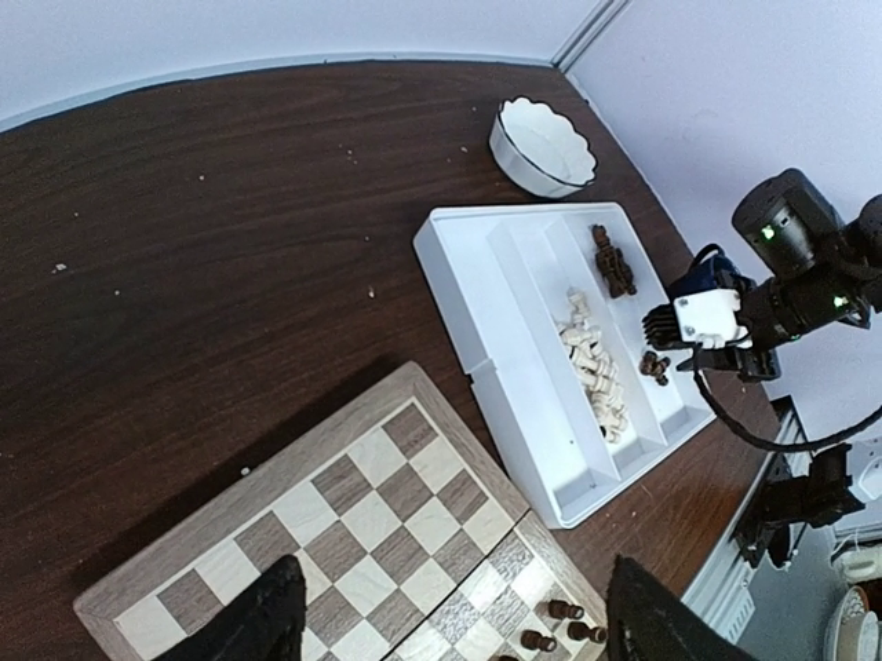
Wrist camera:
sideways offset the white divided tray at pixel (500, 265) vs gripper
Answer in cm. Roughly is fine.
4 cm right to line up with the white divided tray at pixel (500, 265).
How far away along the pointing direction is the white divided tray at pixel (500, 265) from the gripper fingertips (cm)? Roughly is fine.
Approx. 37 cm.
